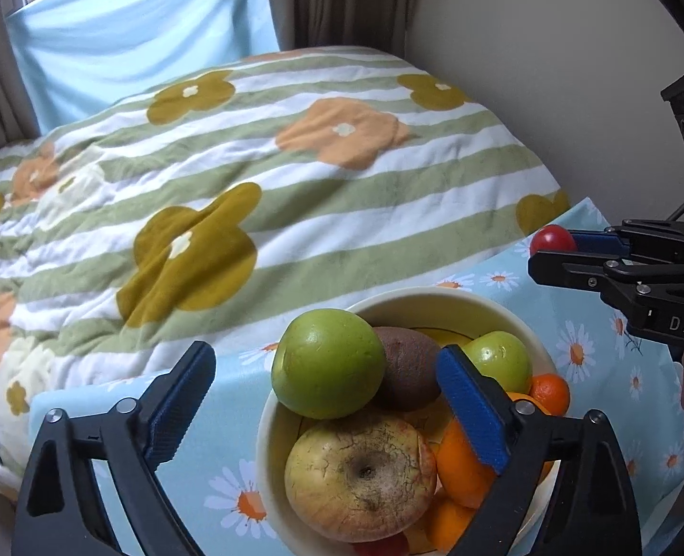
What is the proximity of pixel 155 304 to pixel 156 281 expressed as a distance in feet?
0.146

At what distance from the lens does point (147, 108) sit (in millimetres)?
580

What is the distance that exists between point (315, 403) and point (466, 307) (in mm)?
119

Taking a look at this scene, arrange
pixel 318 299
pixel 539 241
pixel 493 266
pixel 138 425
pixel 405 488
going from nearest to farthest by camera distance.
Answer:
pixel 138 425 < pixel 405 488 < pixel 539 241 < pixel 493 266 < pixel 318 299

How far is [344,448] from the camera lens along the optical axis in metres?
0.110

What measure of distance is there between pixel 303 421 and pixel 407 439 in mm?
60

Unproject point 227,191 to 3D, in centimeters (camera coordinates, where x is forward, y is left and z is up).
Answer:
(47.9, 20.3, 15.3)

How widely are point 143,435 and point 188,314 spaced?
1.140 feet

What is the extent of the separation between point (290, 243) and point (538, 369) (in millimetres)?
364

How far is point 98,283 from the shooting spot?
384 mm

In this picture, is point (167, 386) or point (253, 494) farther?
point (253, 494)

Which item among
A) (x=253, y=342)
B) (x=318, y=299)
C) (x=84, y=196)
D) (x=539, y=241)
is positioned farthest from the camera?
(x=84, y=196)

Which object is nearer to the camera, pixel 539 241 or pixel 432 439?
pixel 539 241

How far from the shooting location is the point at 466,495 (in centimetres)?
9.5

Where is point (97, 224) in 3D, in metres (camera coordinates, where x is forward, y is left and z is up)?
(0.433, 0.495, 0.102)

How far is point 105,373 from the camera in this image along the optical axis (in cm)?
30.8

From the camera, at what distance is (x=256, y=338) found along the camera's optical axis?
37.0 centimetres

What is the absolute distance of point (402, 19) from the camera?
0.838 metres

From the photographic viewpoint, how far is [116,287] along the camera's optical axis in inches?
15.29

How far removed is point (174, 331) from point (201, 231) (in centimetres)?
15.9

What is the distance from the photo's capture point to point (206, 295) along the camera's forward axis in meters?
0.382

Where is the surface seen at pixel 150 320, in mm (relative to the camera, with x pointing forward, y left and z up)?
(357, 276, -65)

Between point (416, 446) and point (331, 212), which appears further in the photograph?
point (331, 212)
